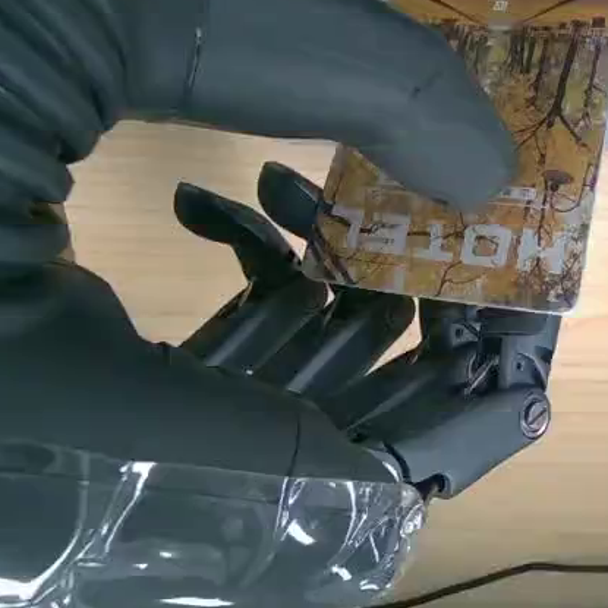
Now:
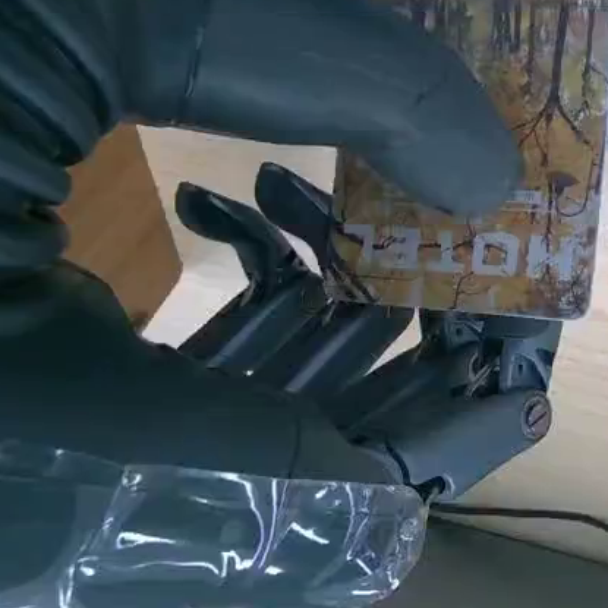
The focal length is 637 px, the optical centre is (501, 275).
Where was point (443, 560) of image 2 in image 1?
out of view
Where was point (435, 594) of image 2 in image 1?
out of view
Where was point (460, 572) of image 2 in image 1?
out of view
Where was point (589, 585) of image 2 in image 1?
out of view
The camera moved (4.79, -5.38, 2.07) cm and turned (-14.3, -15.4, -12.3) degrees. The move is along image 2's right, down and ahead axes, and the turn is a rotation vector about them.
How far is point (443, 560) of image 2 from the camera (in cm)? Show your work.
Match in image 1: out of view, so can't triangulate
Depth ≈ 36.7 cm
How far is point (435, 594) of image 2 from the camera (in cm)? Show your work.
Match in image 1: out of view, so can't triangulate
Depth ≈ 34.9 cm
